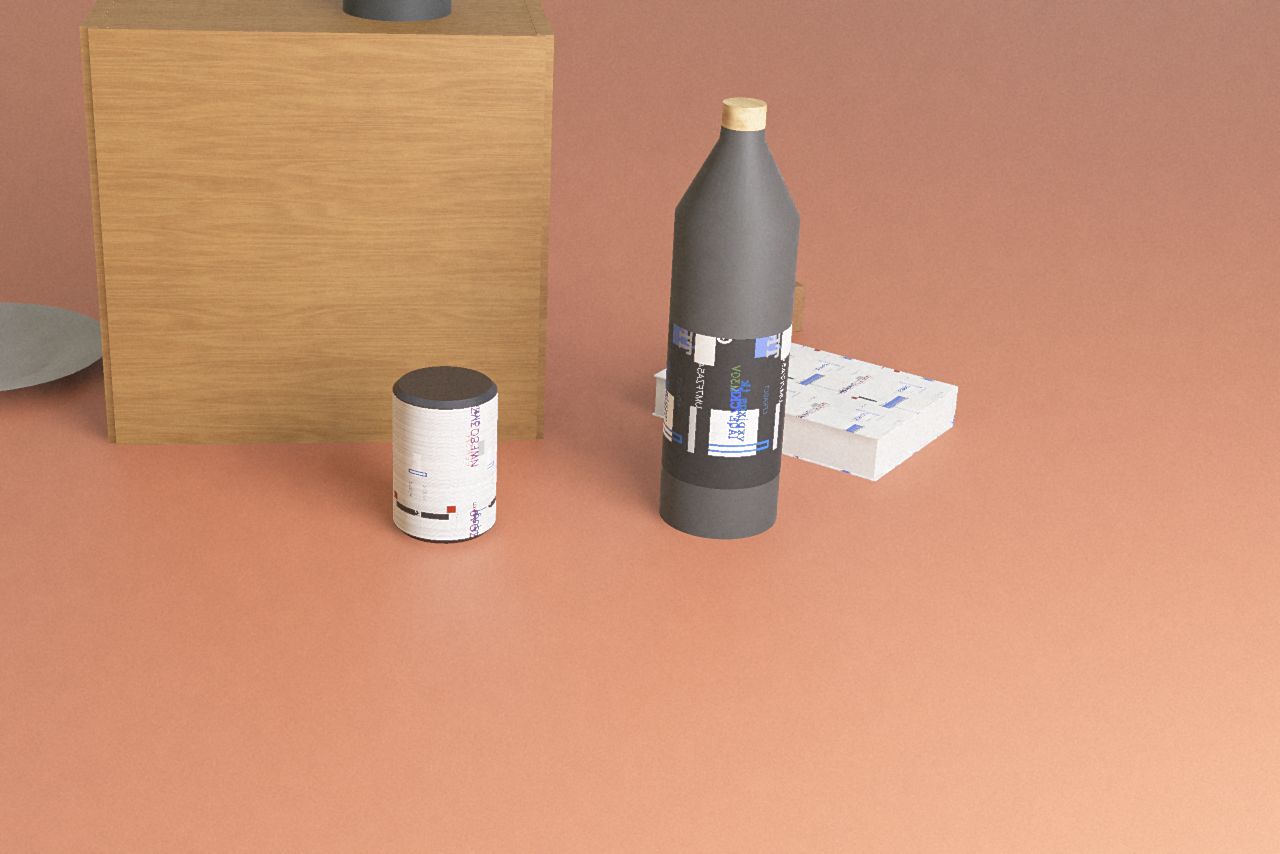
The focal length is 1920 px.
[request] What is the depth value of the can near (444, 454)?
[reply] approx. 1.34 metres
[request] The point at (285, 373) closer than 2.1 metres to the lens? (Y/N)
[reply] Y
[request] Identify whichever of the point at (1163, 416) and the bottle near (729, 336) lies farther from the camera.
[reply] the point at (1163, 416)
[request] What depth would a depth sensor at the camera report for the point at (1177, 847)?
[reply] approx. 1.07 metres
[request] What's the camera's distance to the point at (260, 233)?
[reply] approx. 1.45 metres
